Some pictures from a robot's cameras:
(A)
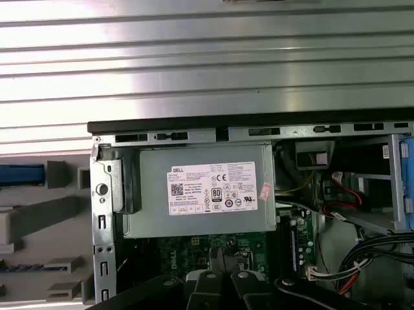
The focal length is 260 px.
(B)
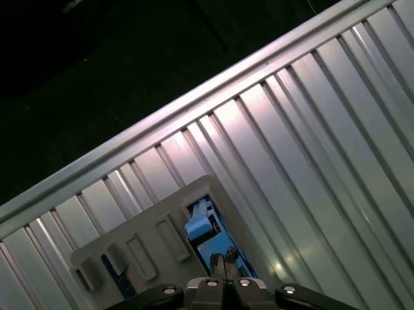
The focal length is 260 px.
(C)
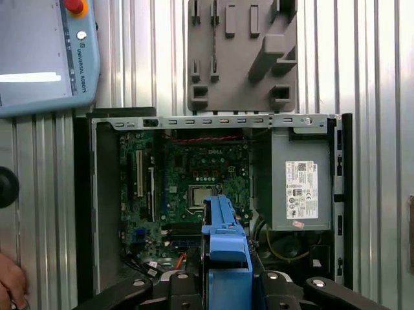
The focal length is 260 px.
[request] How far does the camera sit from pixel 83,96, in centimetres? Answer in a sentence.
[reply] The depth is 45.8 cm.
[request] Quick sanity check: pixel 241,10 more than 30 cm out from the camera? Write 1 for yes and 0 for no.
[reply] 1
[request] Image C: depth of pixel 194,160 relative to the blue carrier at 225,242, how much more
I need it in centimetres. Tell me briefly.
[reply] Estimated 34.6 cm.
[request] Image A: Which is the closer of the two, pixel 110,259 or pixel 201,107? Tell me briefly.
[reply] Closer: pixel 110,259
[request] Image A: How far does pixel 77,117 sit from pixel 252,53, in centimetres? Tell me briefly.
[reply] Roughly 28.0 cm.
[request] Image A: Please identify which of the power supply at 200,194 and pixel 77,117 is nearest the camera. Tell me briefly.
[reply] The power supply at 200,194, it seems.
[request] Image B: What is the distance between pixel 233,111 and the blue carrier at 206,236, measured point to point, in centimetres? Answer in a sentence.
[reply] It comes to 19.8 cm.
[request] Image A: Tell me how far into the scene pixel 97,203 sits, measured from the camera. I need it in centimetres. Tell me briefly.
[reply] About 20.7 cm from the camera.
